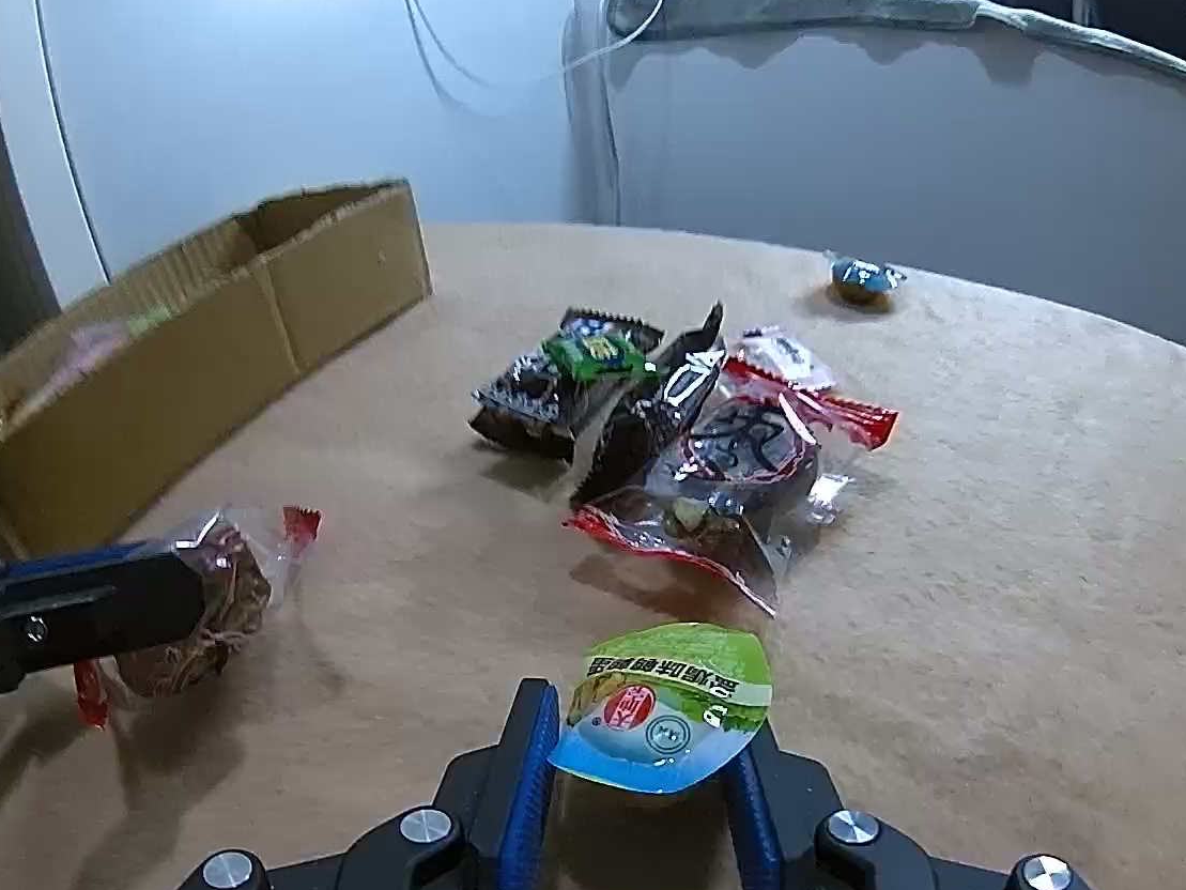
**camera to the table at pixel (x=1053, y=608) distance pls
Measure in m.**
Maybe 0.149 meters.

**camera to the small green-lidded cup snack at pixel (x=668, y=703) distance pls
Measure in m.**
Maybe 0.107 meters.

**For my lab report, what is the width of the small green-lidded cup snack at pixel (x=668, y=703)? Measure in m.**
0.032 meters, roughly.

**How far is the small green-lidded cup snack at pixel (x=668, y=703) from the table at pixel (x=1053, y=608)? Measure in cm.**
About 11.5 centimeters apart.

